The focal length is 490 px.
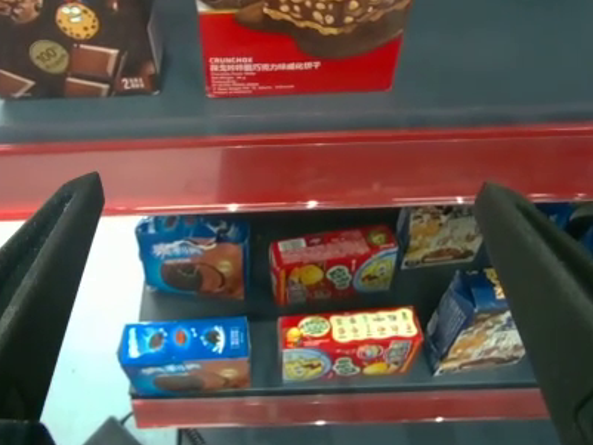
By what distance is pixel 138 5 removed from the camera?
21.0 cm

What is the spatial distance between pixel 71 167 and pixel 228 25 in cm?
10.1

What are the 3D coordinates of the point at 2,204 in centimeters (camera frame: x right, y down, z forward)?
(-15.0, -0.9, 23.2)

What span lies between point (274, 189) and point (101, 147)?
8.7 cm

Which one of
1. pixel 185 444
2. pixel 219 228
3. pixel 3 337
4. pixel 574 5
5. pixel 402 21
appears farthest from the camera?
pixel 185 444

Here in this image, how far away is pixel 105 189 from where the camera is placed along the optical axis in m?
0.235

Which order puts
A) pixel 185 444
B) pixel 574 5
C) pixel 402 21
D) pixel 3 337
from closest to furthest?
pixel 3 337 < pixel 402 21 < pixel 574 5 < pixel 185 444

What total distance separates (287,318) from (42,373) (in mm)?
447

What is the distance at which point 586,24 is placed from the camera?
300mm

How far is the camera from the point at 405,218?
0.608 metres

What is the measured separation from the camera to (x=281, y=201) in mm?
247

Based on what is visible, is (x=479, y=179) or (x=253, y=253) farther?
(x=253, y=253)

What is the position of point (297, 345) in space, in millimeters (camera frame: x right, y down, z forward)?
(0, 128, 507)

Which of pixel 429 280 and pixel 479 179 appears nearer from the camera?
pixel 479 179

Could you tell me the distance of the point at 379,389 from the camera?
55.8cm

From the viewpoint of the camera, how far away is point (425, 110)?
0.238 m

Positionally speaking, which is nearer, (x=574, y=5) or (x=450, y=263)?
(x=574, y=5)

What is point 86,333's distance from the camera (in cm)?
113.9

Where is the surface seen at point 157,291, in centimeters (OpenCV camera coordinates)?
(-18.4, 9.2, 62.4)

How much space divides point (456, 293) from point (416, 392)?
0.466ft

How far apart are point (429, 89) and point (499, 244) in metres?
0.149

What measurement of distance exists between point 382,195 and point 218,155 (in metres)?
0.085

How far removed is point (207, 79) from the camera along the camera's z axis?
0.233 metres
